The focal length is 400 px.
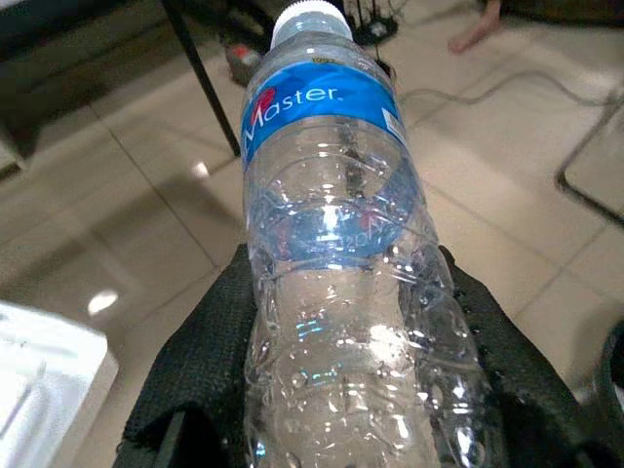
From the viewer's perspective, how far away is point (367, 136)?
0.094m

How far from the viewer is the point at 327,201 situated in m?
0.081

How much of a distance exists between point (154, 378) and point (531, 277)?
900mm

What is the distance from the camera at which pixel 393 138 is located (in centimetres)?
9.8

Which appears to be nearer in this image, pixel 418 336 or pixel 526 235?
pixel 418 336

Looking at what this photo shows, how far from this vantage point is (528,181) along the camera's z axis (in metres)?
0.925

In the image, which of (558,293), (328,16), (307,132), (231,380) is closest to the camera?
(231,380)

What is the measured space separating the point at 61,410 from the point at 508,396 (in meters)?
0.239

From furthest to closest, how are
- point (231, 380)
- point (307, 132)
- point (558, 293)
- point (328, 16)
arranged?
point (558, 293), point (328, 16), point (307, 132), point (231, 380)

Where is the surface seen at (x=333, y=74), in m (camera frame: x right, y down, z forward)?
(0.006, -0.041, 0.104)

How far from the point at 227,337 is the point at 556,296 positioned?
2.941 ft

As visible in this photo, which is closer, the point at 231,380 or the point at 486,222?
the point at 231,380

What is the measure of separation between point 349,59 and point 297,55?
1.5 cm

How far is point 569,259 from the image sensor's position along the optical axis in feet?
2.698

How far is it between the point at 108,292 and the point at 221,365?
102.6 centimetres

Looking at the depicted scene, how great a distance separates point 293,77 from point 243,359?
0.244 ft

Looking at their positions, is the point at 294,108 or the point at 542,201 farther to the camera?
the point at 542,201

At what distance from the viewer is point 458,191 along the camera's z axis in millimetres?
942

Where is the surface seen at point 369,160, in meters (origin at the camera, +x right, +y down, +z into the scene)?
(0.013, -0.016, 0.089)

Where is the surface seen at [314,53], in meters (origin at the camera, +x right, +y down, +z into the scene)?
(0.001, -0.050, 0.113)

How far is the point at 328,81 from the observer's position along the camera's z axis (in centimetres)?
10.2

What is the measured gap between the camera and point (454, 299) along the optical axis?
7.1 centimetres

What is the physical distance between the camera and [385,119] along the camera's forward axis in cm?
10.1
